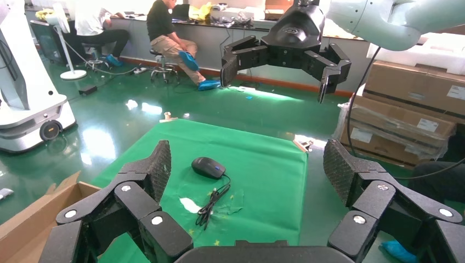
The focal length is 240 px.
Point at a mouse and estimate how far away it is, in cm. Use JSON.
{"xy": [208, 167], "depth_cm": 71.8}
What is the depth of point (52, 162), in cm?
201.9
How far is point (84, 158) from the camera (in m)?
2.07
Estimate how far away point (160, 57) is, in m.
3.75
